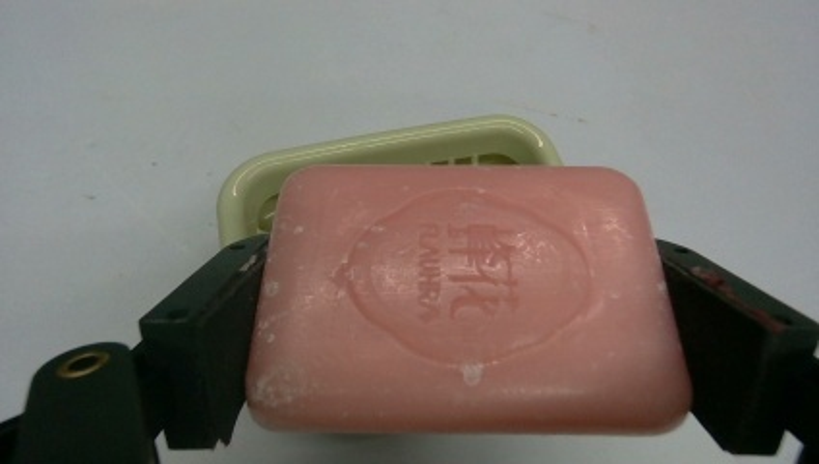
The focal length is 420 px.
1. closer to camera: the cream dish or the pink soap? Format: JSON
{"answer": "pink soap"}
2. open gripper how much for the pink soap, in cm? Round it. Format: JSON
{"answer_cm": 4}
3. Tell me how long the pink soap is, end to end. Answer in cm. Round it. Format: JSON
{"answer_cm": 7}
